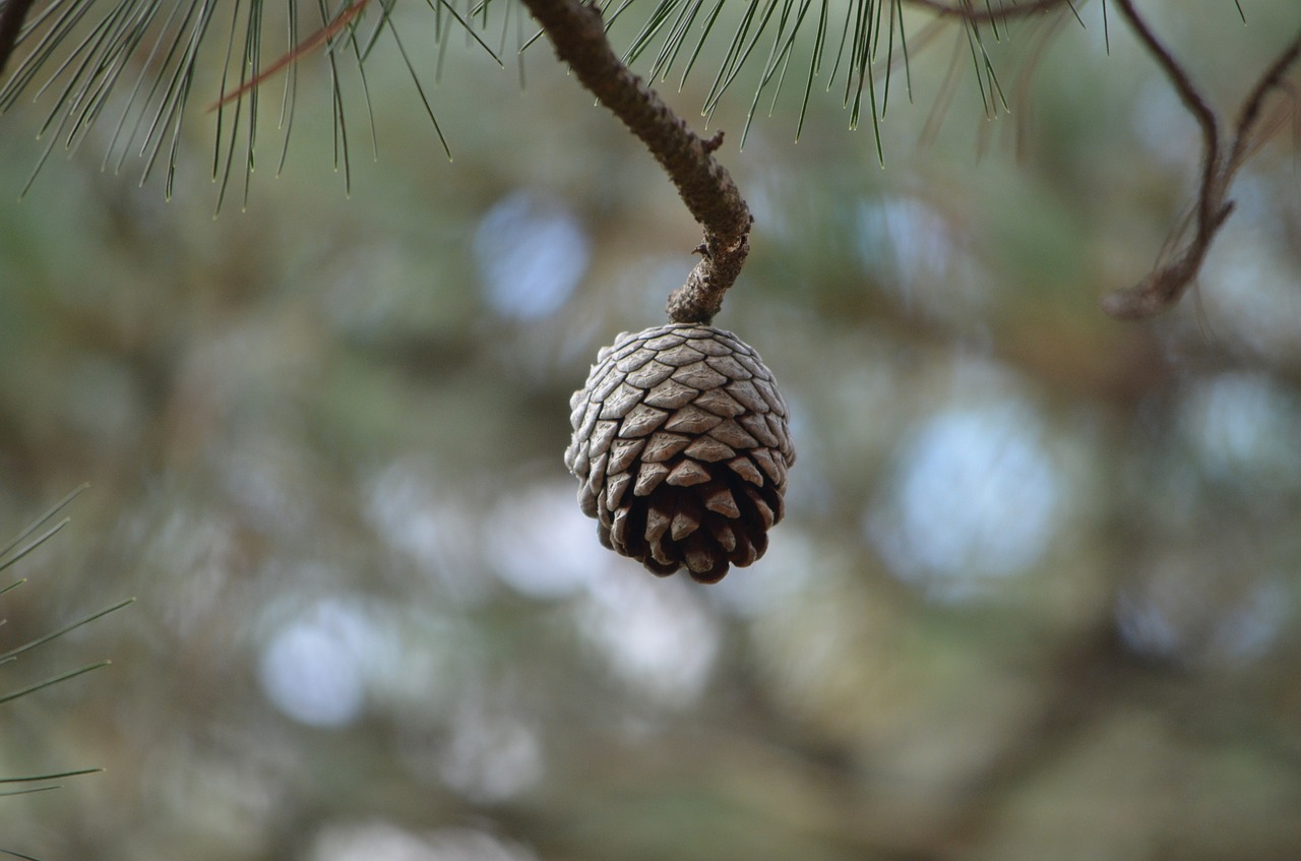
From the viewpoint of this photo, pixel (628, 506) is 15.0 inches away.
The estimated depth of pixel (609, 424) from the camera is 15.2 inches.
Measured point to point, the hanging pine cone at pixel (682, 449) and pixel (753, 472) are 0.7 inches apart.
In this image, the depth of the hanging pine cone at pixel (682, 449) is roughly 14.8 inches.
Measured from the camera, pixel (753, 472) is 14.8 inches away.
From where the picture was taken, pixel (596, 463) is about 15.1 inches away.
